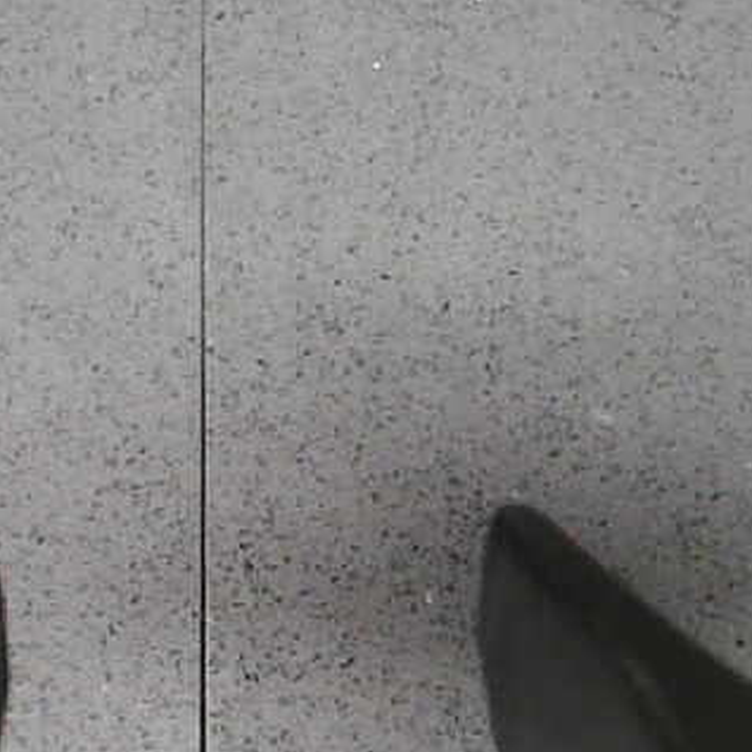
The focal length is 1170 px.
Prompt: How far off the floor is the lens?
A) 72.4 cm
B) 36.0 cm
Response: B

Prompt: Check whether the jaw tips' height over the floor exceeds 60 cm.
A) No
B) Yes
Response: A

